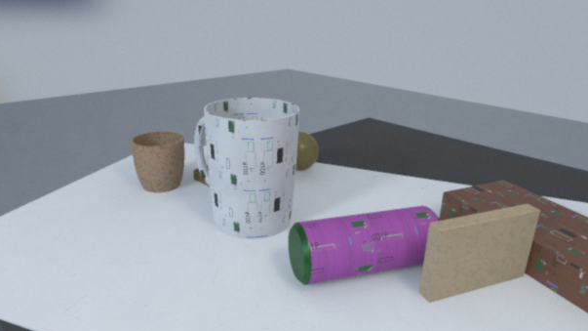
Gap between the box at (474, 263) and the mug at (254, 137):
14.9 cm
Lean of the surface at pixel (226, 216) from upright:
4 degrees
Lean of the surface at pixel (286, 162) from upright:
2 degrees
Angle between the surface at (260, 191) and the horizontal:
87 degrees
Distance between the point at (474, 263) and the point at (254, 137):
21.7 cm
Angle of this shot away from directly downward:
69 degrees
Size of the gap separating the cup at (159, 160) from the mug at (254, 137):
3.9 cm
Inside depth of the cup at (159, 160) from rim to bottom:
5.9 cm
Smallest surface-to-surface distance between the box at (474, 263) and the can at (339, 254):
1.7 cm
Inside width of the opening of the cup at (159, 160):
5.8 cm
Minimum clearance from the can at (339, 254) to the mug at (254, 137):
4.8 cm
